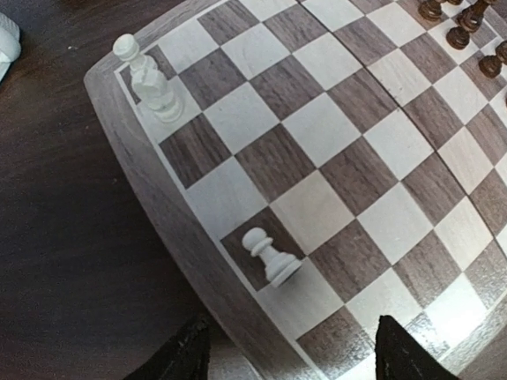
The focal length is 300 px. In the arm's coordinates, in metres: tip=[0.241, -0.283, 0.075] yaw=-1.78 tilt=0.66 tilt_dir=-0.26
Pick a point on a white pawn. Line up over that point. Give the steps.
White pawn: pixel (280, 264)
Where the gripper would land: (290, 309)
Offset right in the image ≈ -0.004 m
Offset up in the image ≈ 0.023 m
Image right, in the arm's axes = (cos(yaw), sin(yaw)) = (cos(-1.78), sin(-1.78)) = (-0.208, -0.978)
Image up, in the arm's axes = (-sin(yaw), cos(yaw)) = (0.978, -0.208)
Move = offset right · image right + offset up · image up = -0.004 · (-0.208, -0.978) + 0.023 · (0.978, -0.208) = (0.023, -0.001) m
Goal = tip + move = (0.241, -0.283) + (0.023, -0.001) = (0.264, -0.284) m
Length of the move = √(0.023² + (-0.001)²) = 0.023 m
Lined up before moving (within 0.02 m)? 0.023 ≥ 0.02, so no
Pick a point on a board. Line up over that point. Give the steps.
Board: pixel (336, 130)
Where the gripper would land: (290, 309)
Offset right in the image ≈ 0.023 m
Offset up in the image ≈ 0.090 m
Image right, in the arm's axes = (cos(yaw), sin(yaw)) = (cos(-1.78), sin(-1.78)) = (-0.208, -0.978)
Image up, in the arm's axes = (-sin(yaw), cos(yaw)) = (0.978, -0.208)
Move = offset right · image right + offset up · image up = 0.023 · (-0.208, -0.978) + 0.090 · (0.978, -0.208) = (0.083, -0.041) m
Goal = tip + move = (0.241, -0.283) + (0.083, -0.041) = (0.324, -0.324) m
Length of the move = √(0.083² + (-0.041)²) = 0.093 m
Lined up before moving (within 0.02 m)? 0.093 ≥ 0.02, so no
